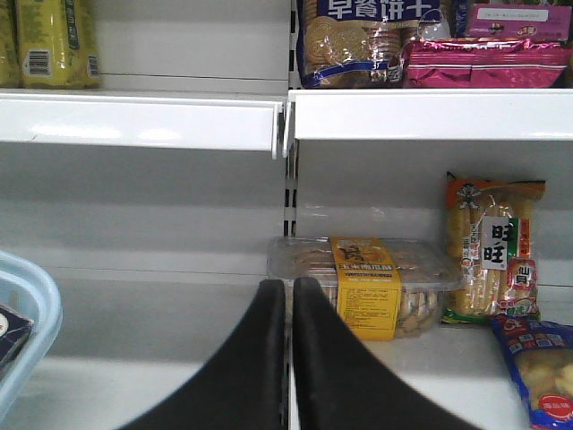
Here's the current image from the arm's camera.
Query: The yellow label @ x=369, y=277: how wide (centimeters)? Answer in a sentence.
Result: Side to side, the width of the yellow label @ x=369, y=277 is about 7.2 centimetres.
